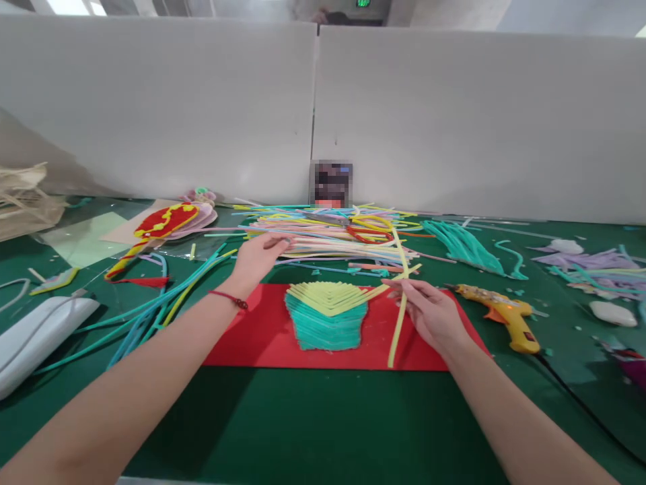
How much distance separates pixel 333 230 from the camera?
448 millimetres

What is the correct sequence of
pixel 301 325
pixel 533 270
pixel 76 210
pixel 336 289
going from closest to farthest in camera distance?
pixel 301 325 < pixel 336 289 < pixel 533 270 < pixel 76 210

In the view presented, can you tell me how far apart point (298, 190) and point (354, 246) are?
26.5 centimetres

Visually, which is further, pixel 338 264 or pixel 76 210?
pixel 76 210

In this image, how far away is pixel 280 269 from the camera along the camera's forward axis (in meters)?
0.39

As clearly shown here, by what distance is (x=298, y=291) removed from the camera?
342mm

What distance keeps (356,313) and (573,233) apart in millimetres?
653

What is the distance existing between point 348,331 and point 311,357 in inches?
2.62

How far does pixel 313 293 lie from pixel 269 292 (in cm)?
7.3

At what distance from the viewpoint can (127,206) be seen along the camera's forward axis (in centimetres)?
52.3

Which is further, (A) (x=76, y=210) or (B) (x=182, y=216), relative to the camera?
(A) (x=76, y=210)

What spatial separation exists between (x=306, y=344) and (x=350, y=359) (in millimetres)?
60

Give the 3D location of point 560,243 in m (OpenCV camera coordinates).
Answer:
(0.529, 0.003, 0.507)

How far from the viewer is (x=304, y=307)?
319 mm

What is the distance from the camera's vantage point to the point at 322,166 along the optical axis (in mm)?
472

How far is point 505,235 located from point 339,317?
1.670 feet

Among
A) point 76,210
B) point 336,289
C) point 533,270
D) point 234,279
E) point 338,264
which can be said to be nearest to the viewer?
point 234,279

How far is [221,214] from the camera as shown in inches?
20.81

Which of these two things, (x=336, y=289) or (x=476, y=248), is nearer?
(x=336, y=289)

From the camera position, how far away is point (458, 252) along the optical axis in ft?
1.53

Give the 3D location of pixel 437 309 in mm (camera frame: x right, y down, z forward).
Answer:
(149, 116, 285)

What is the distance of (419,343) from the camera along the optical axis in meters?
0.30

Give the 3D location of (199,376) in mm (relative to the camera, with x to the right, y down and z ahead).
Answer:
(-154, 223, 250)
